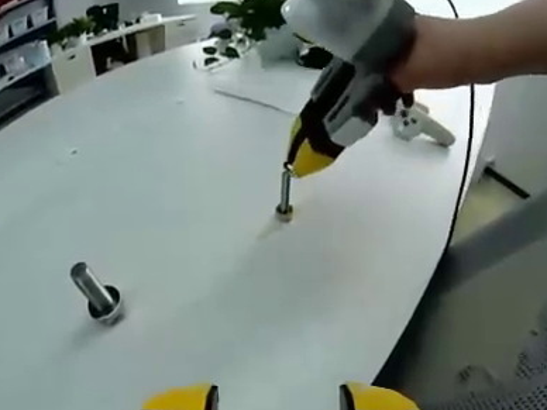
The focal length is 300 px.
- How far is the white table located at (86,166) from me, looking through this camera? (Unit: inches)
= 17.0
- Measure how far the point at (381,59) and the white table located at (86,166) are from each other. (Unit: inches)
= 18.2
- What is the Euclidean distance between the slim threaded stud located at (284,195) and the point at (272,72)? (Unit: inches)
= 23.0
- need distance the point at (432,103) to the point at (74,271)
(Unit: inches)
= 33.6
